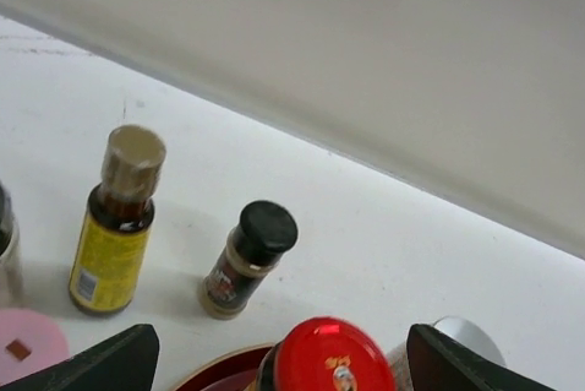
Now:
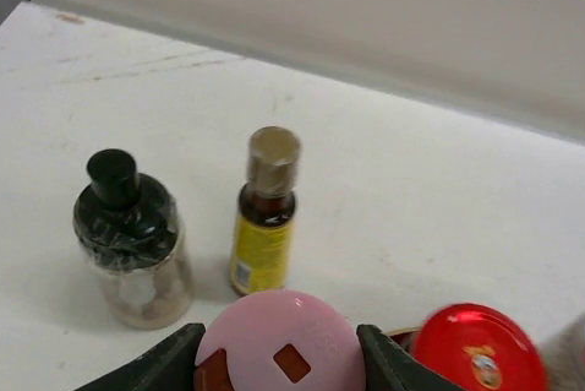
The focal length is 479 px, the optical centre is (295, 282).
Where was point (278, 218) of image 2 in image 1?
[133, 225]
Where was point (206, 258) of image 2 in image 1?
[41, 266]
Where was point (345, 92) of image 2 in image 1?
[200, 107]
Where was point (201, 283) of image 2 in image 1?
[33, 295]
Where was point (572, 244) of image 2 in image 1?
[401, 269]
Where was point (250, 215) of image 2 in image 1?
[102, 219]
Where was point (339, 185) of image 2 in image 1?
[192, 199]
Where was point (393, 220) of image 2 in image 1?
hidden
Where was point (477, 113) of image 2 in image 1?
[323, 144]
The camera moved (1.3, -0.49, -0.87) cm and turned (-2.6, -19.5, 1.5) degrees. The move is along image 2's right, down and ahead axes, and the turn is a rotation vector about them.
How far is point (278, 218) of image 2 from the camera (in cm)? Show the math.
Same point in image 1: (133, 225)
Lens distortion: small
Without the rotation = (133, 225) rotated by (2.6, 19.5, -1.5) degrees = (300, 208)
Shift in x = 300 - 278 = 22 px
Pixels from centre = 300 - 295 = 5 px
Depth = (focal length × move right - pixels from centre × move ahead) / shift = (479 × 1.3 - 5 × (-0.87)) / 22 = (622.7 - (-4.35)) / 22 = 627.05 / 22 = 28.5 cm
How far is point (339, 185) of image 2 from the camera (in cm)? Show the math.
Same point in image 1: (192, 199)
Lens distortion: small
Without the rotation = (192, 199) rotated by (2.6, 19.5, -1.5) degrees = (354, 178)
Shift in x = 354 - 339 = 15 px
Pixels from centre = 354 - 295 = 59 px
Depth = (focal length × move right - pixels from centre × move ahead) / shift = (479 × 1.3 - 59 × (-0.87)) / 15 = (622.7 - (-51.33)) / 15 = 674.03 / 15 = 44.9 cm
